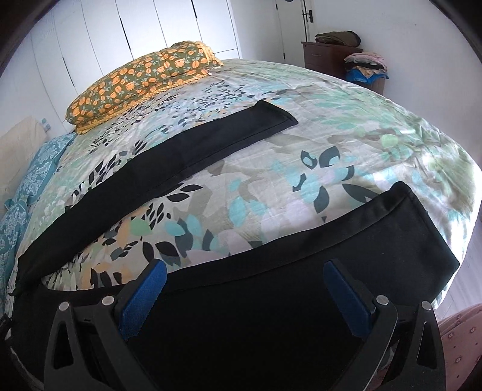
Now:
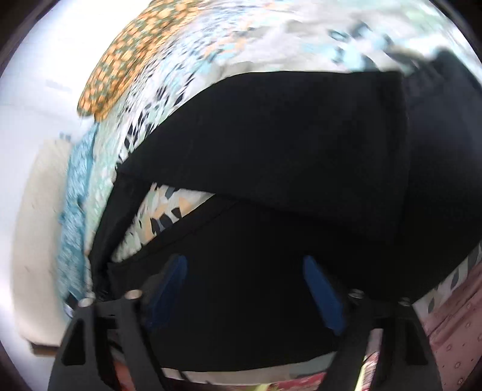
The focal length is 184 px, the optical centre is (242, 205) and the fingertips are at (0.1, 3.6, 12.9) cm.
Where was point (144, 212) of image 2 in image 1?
[86, 259]
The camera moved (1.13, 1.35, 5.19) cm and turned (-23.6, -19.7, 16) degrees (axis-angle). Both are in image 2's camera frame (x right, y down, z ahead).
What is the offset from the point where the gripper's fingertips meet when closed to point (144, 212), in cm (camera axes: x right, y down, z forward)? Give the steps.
Match in image 1: (86, 259)
Lens distortion: too large to triangulate
Estimated depth ≈ 20.4 cm
Right of the camera ≈ -12.2 cm
Down from the camera ≈ 0.8 cm
From the fingertips = (right, down, depth) - fingertips = (-12.2, 0.8, 20.4) - (0.1, 3.6, 12.9) = (-12.3, -2.8, 7.5) cm
Is that point where the fingertips would close? no
